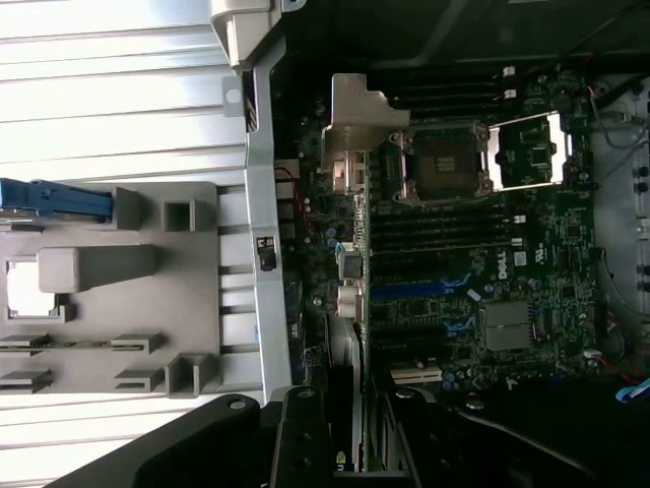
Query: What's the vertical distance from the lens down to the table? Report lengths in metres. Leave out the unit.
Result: 0.396
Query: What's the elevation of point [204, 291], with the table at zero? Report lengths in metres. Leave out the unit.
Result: 0.000
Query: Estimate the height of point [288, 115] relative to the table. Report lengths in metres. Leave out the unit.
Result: 0.018
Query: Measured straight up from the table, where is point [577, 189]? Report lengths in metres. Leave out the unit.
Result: 0.016
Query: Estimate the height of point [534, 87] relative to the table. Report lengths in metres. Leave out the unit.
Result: 0.018
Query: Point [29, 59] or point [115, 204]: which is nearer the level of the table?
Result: point [29, 59]
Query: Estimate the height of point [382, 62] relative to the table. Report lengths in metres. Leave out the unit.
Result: 0.028
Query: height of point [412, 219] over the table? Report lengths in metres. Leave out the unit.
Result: 0.019
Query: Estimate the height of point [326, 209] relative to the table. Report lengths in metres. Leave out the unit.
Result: 0.018
